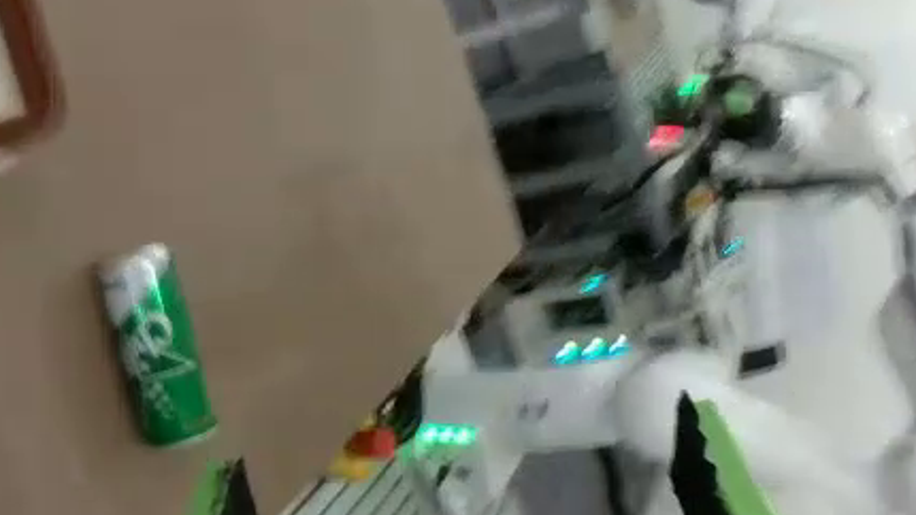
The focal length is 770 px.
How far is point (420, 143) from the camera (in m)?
0.910
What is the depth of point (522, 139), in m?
3.246
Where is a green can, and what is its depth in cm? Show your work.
Pixel: (143, 296)
Edges: (132, 253), (183, 442)
Apparent size = sqrt((183 - 132)**2 + (442 - 253)**2) = 196 px
Physical size ~ 13.2 cm
Distance = focal length * physical size / apparent size = 770 * 13.2 / 196 = 51.9 cm
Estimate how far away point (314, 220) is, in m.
0.718
